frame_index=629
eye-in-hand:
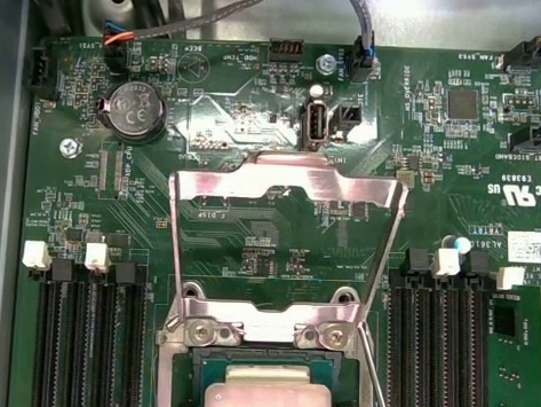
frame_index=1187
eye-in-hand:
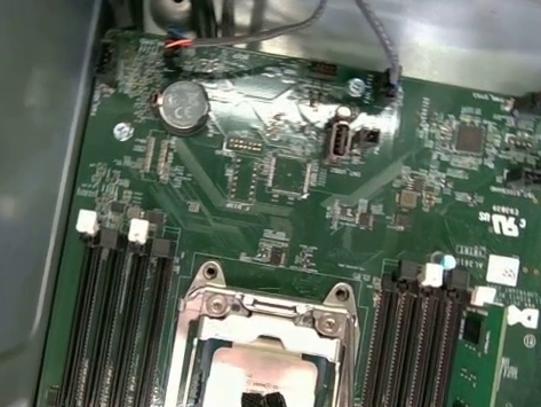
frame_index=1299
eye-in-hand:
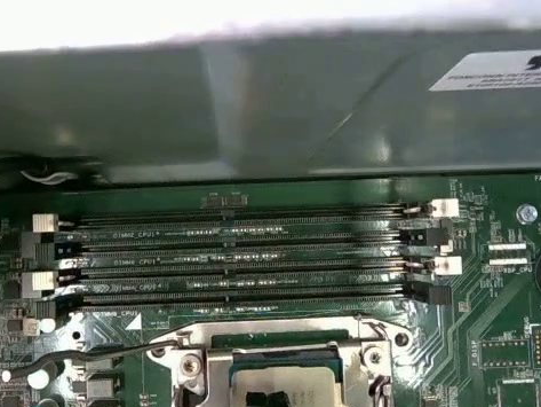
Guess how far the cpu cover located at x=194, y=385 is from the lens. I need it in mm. 166
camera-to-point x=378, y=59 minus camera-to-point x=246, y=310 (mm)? -103
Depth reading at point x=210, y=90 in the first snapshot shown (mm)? 171
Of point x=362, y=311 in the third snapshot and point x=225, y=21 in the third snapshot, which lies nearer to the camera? point x=225, y=21 in the third snapshot
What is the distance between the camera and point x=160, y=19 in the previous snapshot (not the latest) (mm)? 210
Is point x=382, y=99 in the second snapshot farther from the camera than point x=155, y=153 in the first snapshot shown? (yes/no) Yes
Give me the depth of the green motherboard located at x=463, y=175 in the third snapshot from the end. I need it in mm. 175
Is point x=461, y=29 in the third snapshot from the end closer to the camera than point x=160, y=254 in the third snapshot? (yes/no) No
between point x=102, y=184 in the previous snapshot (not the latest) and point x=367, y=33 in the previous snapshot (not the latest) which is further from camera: point x=367, y=33 in the previous snapshot (not the latest)
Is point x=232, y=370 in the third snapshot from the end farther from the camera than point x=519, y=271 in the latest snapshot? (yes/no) No
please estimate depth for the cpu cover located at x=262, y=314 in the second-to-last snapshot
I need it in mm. 182
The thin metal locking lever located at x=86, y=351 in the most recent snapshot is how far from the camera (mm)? 167
